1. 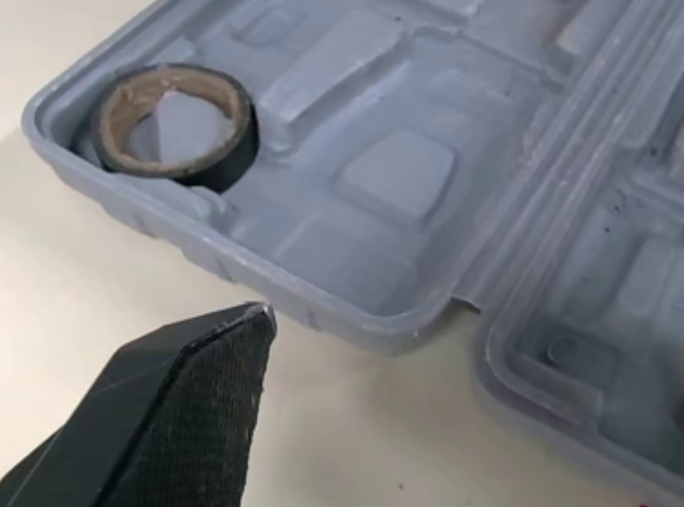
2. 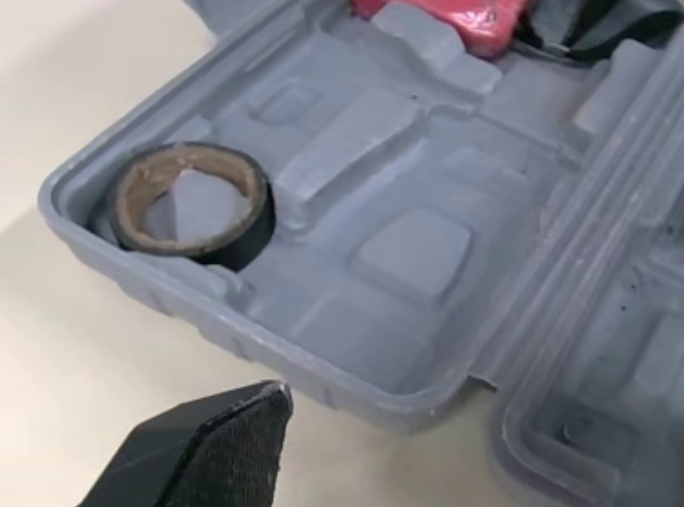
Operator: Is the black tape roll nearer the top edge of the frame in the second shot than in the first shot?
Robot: no
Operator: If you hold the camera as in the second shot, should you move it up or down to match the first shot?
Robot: down
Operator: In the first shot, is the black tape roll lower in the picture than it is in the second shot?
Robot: no
